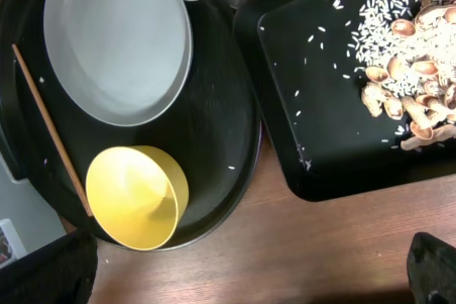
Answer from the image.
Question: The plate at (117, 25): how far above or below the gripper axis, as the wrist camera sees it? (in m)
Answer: 0.024 m up

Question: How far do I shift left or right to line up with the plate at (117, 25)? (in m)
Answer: 0.148 m left

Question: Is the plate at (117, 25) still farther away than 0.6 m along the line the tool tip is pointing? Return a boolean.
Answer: false

